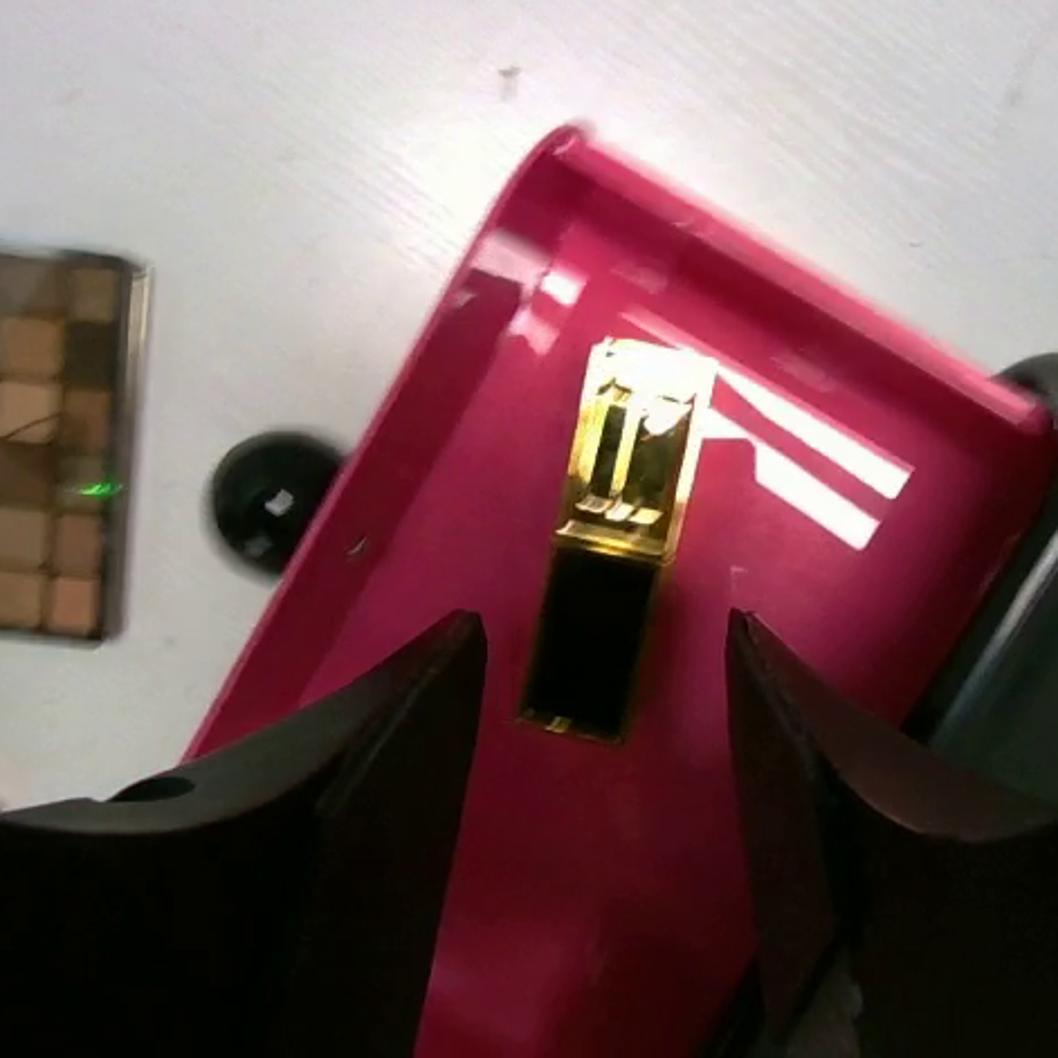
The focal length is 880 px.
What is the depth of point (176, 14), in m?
0.276
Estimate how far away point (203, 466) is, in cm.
29.6
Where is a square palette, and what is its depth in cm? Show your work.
Pixel: (59, 326)
Edges: (30, 631), (61, 253)
Size in the image = sqrt((61 - 30)^2 + (631 - 253)^2) = 379 px
Actual size ≈ 12.5 cm
Distance from the camera = focal length * actual size / size in the image = 880 * 12.5 / 379 = 29.0 cm
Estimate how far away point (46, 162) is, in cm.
27.8
